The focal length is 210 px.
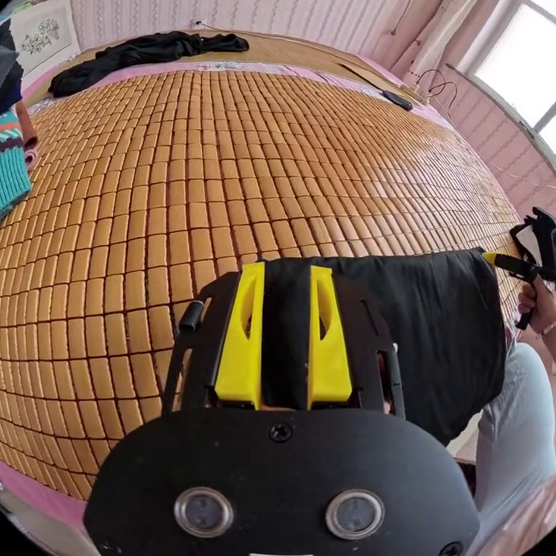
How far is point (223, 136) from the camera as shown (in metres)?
0.318

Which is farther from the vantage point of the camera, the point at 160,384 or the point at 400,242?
the point at 400,242

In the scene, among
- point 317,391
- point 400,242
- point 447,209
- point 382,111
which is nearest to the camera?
point 317,391

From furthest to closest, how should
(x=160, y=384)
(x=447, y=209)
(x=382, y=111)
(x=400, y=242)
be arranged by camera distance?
(x=382, y=111)
(x=447, y=209)
(x=400, y=242)
(x=160, y=384)

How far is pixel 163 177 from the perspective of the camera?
25.8 centimetres

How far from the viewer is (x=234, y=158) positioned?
303 millimetres

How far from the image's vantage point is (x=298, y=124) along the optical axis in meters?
0.385

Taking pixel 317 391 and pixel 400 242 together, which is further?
pixel 400 242

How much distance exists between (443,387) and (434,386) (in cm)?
2.4

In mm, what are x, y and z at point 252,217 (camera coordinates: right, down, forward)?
(-33, -78, 267)

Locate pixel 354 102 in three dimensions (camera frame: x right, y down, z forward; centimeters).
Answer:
(25.1, -58.2, 53.0)

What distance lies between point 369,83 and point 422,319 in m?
1.131

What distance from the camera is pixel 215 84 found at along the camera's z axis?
15.88 inches

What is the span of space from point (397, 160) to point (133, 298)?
592mm

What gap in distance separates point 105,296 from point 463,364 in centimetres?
50.4

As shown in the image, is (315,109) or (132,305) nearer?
(132,305)

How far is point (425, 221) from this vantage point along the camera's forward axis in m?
0.359

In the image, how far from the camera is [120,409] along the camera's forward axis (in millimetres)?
154

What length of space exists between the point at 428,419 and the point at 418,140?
31.27 inches

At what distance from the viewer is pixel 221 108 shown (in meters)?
0.354

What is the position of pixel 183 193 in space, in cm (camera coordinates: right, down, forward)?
(-12.8, -11.0, 25.6)

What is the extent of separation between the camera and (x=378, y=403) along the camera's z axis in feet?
0.188

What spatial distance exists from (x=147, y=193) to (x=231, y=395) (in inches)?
11.32
